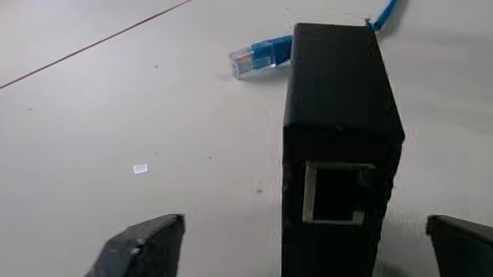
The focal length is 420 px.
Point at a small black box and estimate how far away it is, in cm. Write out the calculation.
Location: (343, 128)
Endpoints: (283, 173), (392, 178)
Size in pixels = √((392 - 283)² + (178 - 173)²) = 109 px
Physical size ≈ 2.1 cm
Distance from the camera = focal length × physical size / size in pixels = 420 × 2.1 / 109 = 8.1 cm
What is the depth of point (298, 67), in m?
0.092
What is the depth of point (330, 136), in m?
0.075
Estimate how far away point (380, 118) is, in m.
0.076
